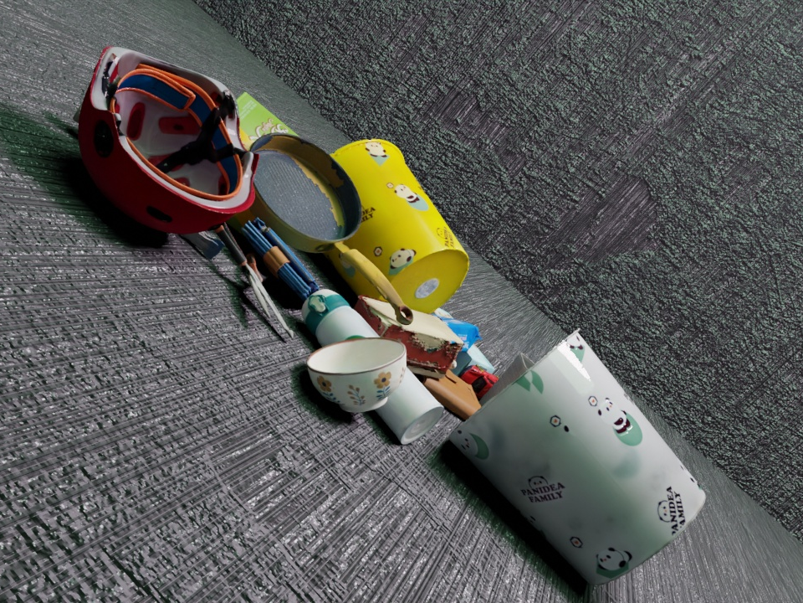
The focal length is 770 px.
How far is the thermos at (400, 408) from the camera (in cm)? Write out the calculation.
Edge pixels: (307, 297), (428, 432)
True size parallel to the image plane: about 22.6 cm
Size in the image = sqrt((428 - 307)^2 + (432 - 297)^2) = 181 px
Distance = focal length * true size / size in the image = 770 * 22.6 / 181 = 96.1 cm
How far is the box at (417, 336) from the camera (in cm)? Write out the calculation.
Edge pixels: (359, 296), (441, 377)
True size parallel to the image plane: about 16.7 cm
Size in the image = sqrt((441 - 359)^2 + (377 - 296)^2) = 115 px
Distance = focal length * true size / size in the image = 770 * 16.7 / 115 = 111.8 cm
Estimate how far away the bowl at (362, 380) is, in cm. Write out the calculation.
Edge pixels: (307, 370), (407, 370)
True size parallel to the image plane: about 11.4 cm
Size in the image = 407 - 307 = 100 px
Distance = focal length * true size / size in the image = 770 * 11.4 / 100 = 87.8 cm
